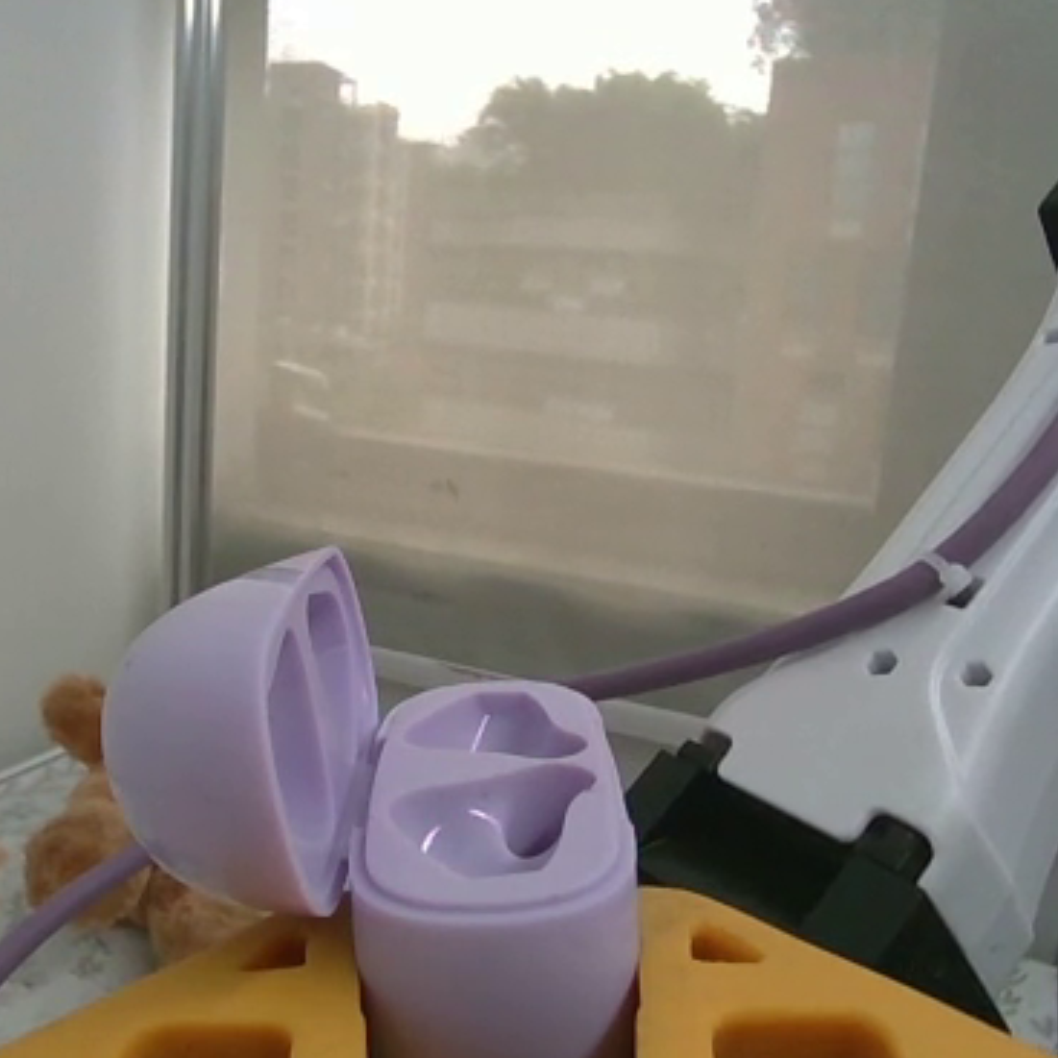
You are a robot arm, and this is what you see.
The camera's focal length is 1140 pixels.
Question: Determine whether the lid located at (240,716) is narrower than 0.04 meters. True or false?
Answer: true

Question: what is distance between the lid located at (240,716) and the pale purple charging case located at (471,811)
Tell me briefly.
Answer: My estimate is 0.018 meters.

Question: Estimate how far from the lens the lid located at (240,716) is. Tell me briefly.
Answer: Close to 0.076 meters.

